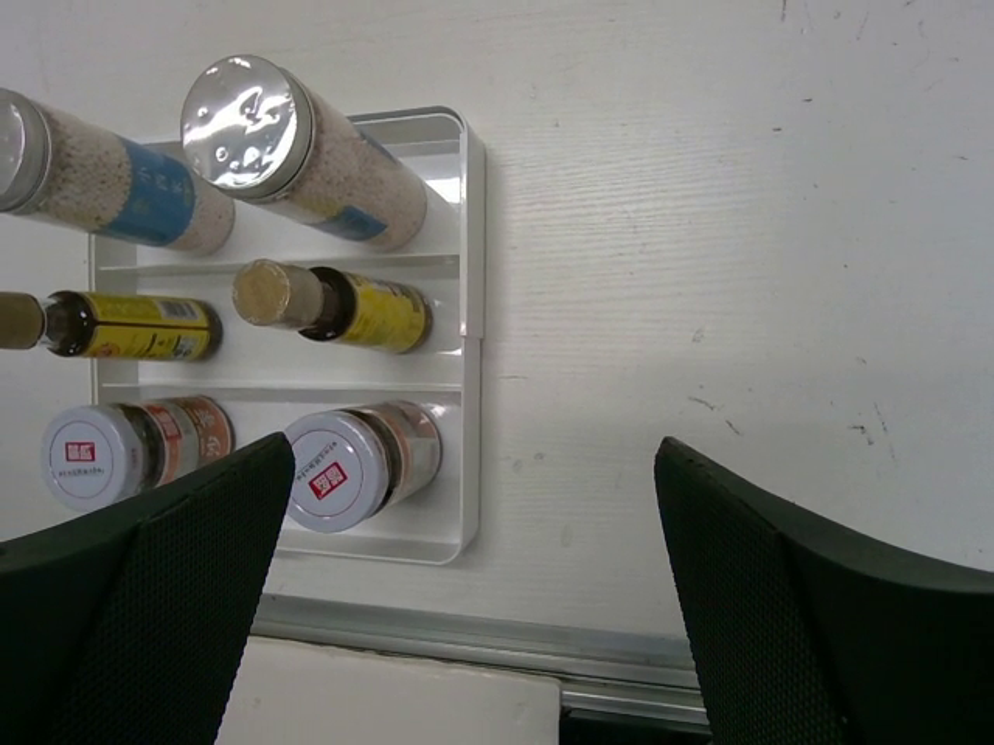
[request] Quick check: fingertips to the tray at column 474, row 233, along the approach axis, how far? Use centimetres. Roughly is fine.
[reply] about 22 centimetres
